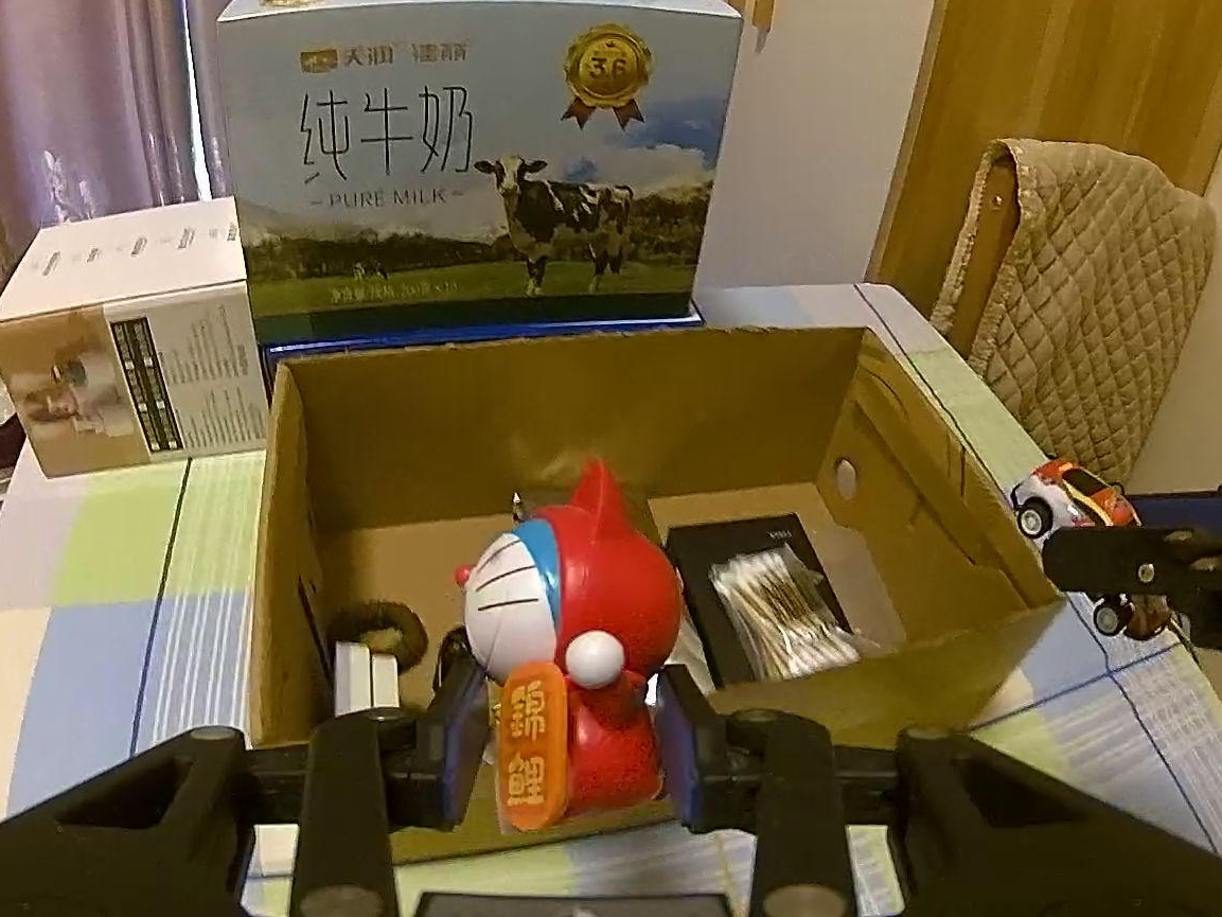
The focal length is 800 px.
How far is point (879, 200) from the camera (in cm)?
71.8
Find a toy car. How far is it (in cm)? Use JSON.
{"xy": [1059, 498], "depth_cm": 20.6}
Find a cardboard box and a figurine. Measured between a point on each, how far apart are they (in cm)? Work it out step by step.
Cardboard box: at (399, 455), depth ≈ 43.6 cm
Figurine: at (570, 603), depth ≈ 14.2 cm
Difference across the image ≈ 10.5 cm
Depth difference = 43.6 - 14.2 = 29.4 cm
Straight-line distance = √(difference across the image² + depth difference²) = √(10.5² + 29.4²) = 31.2 cm
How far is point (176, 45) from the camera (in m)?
1.101
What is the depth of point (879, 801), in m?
0.092
